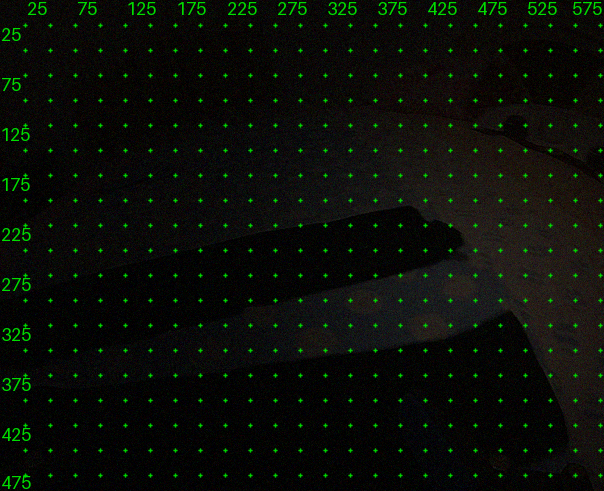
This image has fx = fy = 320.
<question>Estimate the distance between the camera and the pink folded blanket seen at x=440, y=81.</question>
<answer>approximately 1.026 meters</answer>
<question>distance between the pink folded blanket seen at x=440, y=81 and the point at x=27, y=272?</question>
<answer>approximately 1.368 meters</answer>
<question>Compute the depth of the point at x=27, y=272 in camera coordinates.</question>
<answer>approximately 0.453 meters</answer>
